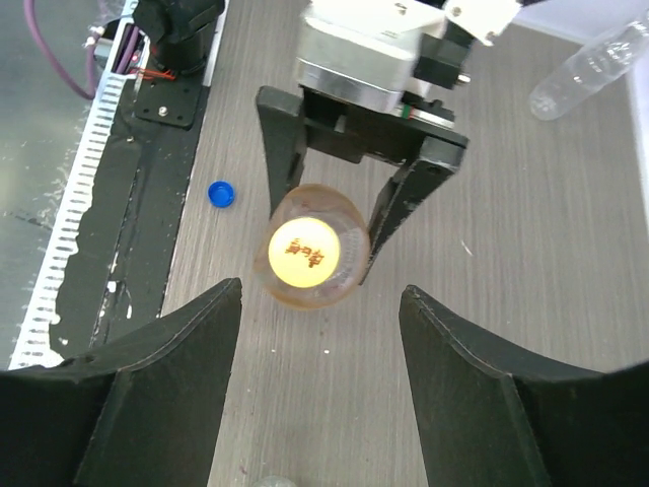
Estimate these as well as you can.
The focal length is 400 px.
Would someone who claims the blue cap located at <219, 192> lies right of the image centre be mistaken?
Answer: yes
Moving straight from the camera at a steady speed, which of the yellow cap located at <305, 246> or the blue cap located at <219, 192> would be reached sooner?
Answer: the yellow cap
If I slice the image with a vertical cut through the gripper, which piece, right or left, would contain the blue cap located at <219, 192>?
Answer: left
